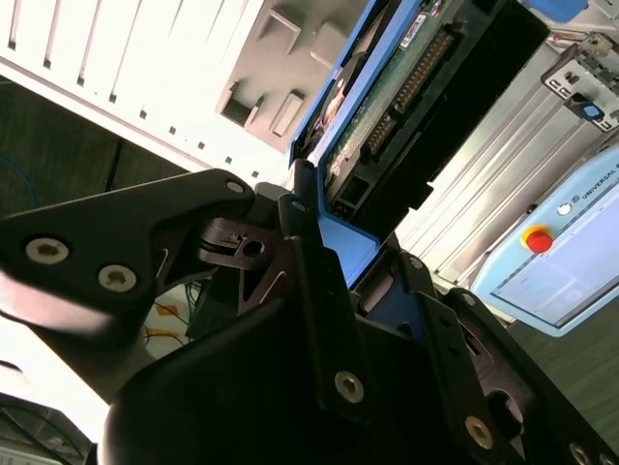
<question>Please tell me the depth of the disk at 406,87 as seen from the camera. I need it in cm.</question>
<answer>12.0cm</answer>
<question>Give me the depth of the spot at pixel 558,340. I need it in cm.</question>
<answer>177.7cm</answer>
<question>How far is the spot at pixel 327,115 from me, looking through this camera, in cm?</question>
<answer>19.9cm</answer>
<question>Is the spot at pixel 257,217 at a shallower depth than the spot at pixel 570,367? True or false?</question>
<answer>true</answer>
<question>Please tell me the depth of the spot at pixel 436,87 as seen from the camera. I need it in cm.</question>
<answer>11.8cm</answer>
